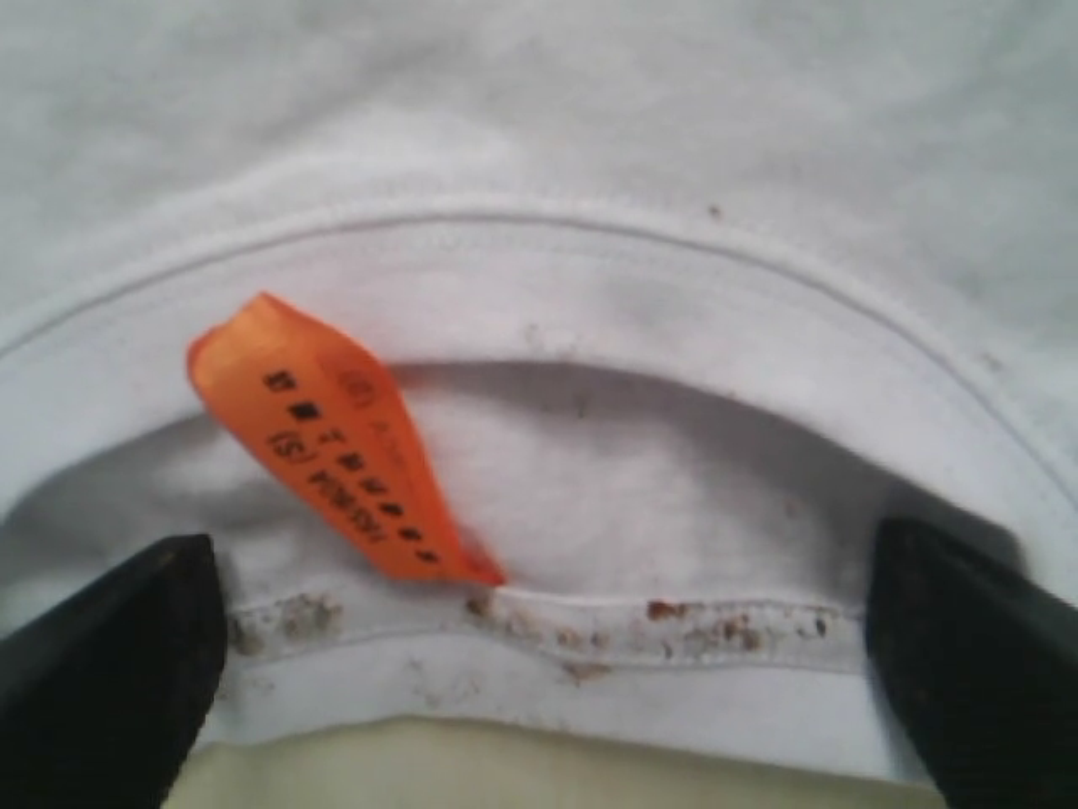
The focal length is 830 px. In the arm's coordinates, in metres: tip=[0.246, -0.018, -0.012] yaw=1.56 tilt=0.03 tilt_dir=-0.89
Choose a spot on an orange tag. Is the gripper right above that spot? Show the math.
Orange tag: at (339, 388)
Spot straight below the gripper: (547, 563)
Gap right in the picture ≈ -0.026 m
Gap up in the picture ≈ 0.032 m
Picture right, in the arm's axes = (cos(yaw), sin(yaw)) = (cos(1.56), sin(1.56)) = (0.011, 1.000)
Picture up, in the arm's axes = (-sin(yaw), cos(yaw)) = (-1.000, 0.011)
Move = gap right × picture right + gap up × picture up = -0.026 × (0.011, 1.000) + 0.032 × (-1.000, 0.011) = (-0.032, -0.026) m
Target = tip + move = (0.246, -0.018) + (-0.032, -0.026) = (0.214, -0.044) m
Length of the move = √((-0.032)² + (-0.026)²) = 0.041 m
Lined up (within 0.02 m)? 0.041 ≥ 0.02, so no
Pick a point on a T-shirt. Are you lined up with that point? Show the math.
T-shirt: at (709, 278)
Spot straight below the gripper: (547, 563)
Gap right in the picture ≈ 0.022 m
Gap up in the picture ≈ 0.043 m
Picture right, in the arm's axes = (cos(yaw), sin(yaw)) = (cos(1.56), sin(1.56)) = (0.011, 1.000)
Picture up, in the arm's axes = (-sin(yaw), cos(yaw)) = (-1.000, 0.011)
Move = gap right × picture right + gap up × picture up = 0.022 × (0.011, 1.000) + 0.043 × (-1.000, 0.011) = (-0.043, 0.022) m
Target = tip + move = (0.246, -0.018) + (-0.043, 0.022) = (0.203, 0.004) m
Length of the move = √((-0.043)² + 0.022²) = 0.048 m
Lined up (within 0.02 m)? 0.048 ≥ 0.02, so no
